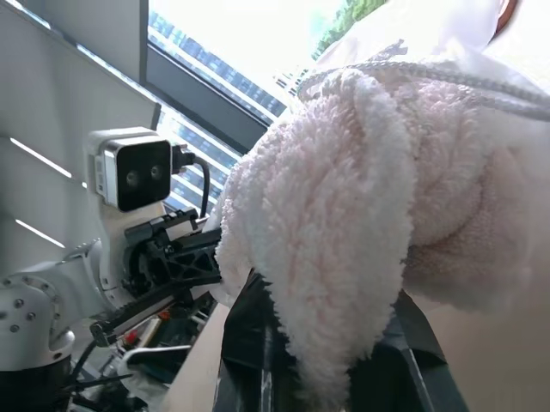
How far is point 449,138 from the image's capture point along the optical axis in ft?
0.22

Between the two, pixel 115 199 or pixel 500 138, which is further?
pixel 115 199

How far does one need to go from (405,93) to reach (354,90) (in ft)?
0.04

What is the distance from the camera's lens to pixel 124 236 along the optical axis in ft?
0.67

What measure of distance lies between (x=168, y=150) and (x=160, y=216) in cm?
4.0

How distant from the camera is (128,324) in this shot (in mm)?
163

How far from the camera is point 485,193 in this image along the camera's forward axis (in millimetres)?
73

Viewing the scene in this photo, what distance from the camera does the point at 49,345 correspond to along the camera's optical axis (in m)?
0.25

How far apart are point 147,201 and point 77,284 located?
93mm

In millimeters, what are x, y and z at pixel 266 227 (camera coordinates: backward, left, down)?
(-64, 0, 3)

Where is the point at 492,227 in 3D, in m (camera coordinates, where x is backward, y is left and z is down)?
(-0.074, -0.051, 0.003)

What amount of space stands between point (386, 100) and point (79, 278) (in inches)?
9.64

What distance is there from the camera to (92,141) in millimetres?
189

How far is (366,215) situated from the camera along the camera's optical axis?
57 mm

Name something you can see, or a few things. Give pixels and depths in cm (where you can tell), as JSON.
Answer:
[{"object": "white cord", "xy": [447, 72]}, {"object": "towel", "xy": [343, 232], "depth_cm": 5.8}]

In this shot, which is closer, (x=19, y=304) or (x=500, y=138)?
(x=500, y=138)

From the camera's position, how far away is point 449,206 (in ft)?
0.23

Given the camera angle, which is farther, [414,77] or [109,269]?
[109,269]
